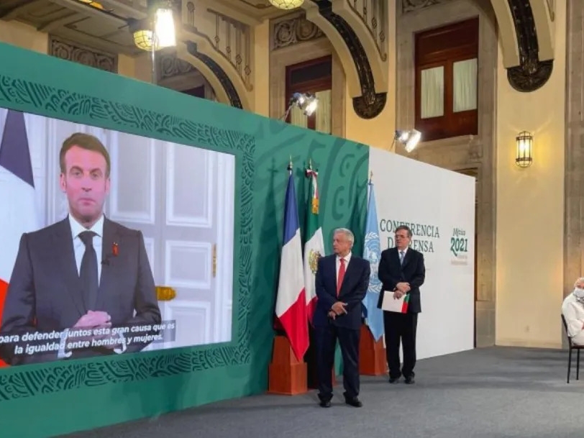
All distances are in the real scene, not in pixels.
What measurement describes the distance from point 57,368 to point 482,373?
180 inches

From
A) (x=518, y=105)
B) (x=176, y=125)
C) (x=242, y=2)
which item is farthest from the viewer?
(x=242, y=2)

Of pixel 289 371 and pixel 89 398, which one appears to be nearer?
pixel 89 398

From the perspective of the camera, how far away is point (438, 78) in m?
11.2

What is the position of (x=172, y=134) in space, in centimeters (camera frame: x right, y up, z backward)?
(-91, 64, -510)

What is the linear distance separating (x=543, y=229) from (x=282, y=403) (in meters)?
6.09

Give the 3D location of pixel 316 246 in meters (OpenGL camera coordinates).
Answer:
(0.23, -0.25, -6.18)

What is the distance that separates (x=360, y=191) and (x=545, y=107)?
14.2ft

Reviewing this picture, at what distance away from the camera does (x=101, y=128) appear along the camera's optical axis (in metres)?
4.58

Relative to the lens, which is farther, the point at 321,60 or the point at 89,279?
the point at 321,60

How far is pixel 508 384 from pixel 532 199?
167 inches

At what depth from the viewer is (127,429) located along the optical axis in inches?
176

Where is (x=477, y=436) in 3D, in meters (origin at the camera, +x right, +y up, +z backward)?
(1.22, -1.43, -4.44)

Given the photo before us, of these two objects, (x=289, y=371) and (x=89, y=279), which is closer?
(x=89, y=279)

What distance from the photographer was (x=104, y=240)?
4.59m

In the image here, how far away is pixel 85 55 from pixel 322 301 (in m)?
9.38

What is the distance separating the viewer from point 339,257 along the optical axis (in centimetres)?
539

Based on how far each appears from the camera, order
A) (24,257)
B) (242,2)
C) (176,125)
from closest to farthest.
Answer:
(24,257) → (176,125) → (242,2)

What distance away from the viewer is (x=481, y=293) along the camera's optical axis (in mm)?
10433

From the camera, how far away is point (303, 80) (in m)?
12.7

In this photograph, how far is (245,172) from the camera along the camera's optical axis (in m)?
5.70

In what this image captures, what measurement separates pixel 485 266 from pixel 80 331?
24.4ft

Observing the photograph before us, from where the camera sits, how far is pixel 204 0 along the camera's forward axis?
1201 cm
